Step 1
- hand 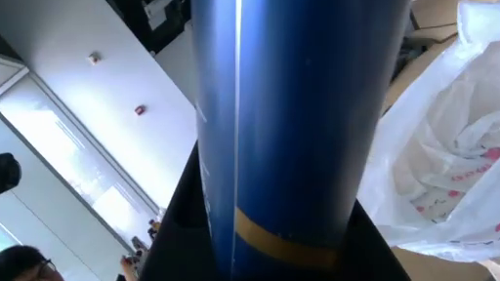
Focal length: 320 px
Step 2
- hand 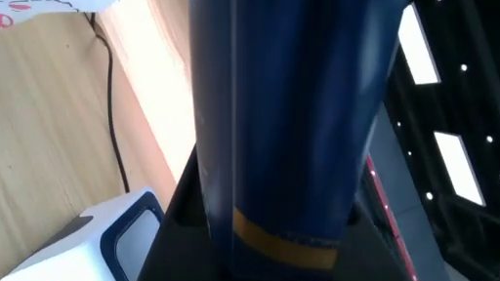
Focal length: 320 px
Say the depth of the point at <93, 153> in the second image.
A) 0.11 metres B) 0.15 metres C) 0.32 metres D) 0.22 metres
C
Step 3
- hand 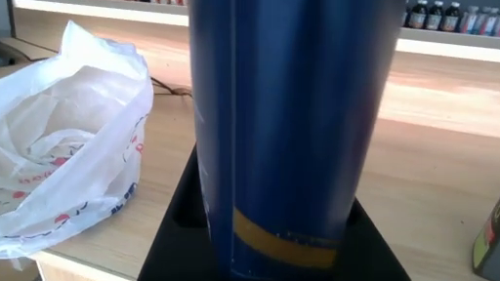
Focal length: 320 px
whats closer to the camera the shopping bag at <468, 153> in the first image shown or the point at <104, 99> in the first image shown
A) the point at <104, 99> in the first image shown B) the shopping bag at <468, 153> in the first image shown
B
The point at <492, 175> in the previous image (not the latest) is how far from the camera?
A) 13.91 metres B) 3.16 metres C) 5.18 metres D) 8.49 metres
B
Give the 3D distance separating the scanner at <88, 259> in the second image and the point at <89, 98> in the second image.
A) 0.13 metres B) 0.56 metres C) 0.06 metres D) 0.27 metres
D
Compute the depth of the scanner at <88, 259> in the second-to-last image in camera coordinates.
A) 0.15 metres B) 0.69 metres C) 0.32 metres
A
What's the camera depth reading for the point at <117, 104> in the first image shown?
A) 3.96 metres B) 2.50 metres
A
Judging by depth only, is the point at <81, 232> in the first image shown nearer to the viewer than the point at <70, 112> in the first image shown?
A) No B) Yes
B
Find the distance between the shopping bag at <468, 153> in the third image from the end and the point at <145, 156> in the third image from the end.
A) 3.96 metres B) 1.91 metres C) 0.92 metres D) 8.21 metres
A
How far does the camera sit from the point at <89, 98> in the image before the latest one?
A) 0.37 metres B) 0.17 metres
A
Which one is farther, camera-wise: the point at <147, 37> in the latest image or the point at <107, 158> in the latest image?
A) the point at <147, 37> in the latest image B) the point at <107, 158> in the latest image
A
